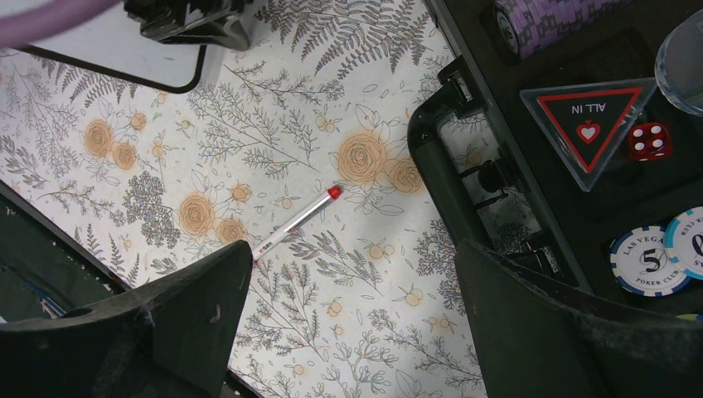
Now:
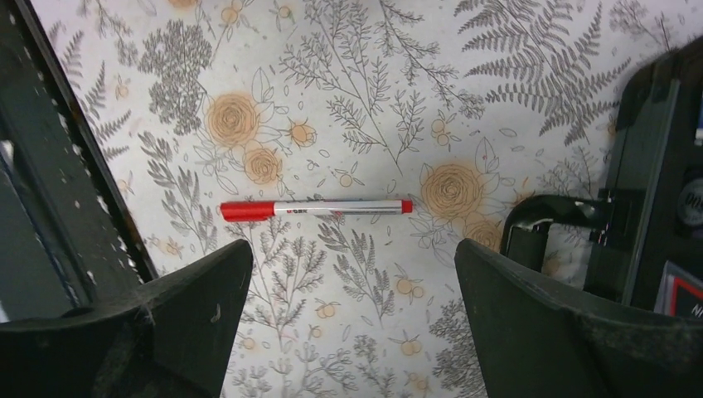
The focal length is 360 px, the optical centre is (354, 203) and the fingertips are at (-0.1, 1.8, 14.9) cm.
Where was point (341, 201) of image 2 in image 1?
[291, 219]
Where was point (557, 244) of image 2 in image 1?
[466, 138]
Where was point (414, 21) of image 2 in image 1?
[260, 67]
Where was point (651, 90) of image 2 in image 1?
out of view
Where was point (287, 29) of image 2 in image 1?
[192, 133]
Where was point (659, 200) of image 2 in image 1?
[475, 52]
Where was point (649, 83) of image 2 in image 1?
out of view
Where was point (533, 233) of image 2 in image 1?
[428, 143]
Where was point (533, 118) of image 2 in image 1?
[380, 65]
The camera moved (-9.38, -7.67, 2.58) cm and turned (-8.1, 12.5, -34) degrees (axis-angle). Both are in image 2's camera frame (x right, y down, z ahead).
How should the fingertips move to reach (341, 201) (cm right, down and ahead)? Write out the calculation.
Match in image 1: (291, 219)
Lens distortion: small
Without the rotation = (291, 219) rotated by (8.1, -12.5, 34) degrees = (226, 105)
Disparity in x = 226 - 341 = -115 px
Pixels from centre = 226 - 354 = -128 px
Depth = (focal length * move right - pixels from centre * move ahead) / disparity = (360 * (-9.38) - (-128) * 2.58) / (-115) = (-3376.8 - (-330.24)) / (-115) = -3046.56 / (-115) = 26.5 cm
Right of the camera = (x - centre x) * depth / focal length = (341 - 354) * 26.5 / 360 = -1.0 cm
Down from the camera = (y - centre y) * depth / focal length = (201 - 203) * 26.5 / 360 = -0.1 cm
From the fingertips = (right, down, depth) - fingertips = (-1.0, -0.1, 26.5) - (-0.1, 1.8, 14.9) = (-0.9, -1.9, 11.6) cm
Between the fingers? no
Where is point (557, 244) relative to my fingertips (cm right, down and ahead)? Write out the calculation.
Match in image 1: (466, 138)
Lens distortion: small
Without the rotation = (466, 138) rotated by (8.1, -12.5, 34) degrees = (421, 142)
Disparity in x = 421 - 557 = -136 px
Pixels from centre = 421 - 354 = 67 px
Depth = (focal length * move right - pixels from centre * move ahead) / disparity = (360 * (-9.38) - 67 * 2.58) / (-136) = (-3376.8 - 172.86) / (-136) = -3549.66 / (-136) = 26.1 cm
Right of the camera = (x - centre x) * depth / focal length = (557 - 354) * 26.1 / 360 = 14.7 cm
Down from the camera = (y - centre y) * depth / focal length = (244 - 203) * 26.1 / 360 = 3.0 cm
From the fingertips = (right, down, depth) - fingertips = (14.7, 3.0, 26.1) - (-0.1, 1.8, 14.9) = (14.8, 1.2, 11.2) cm
Between the fingers? no
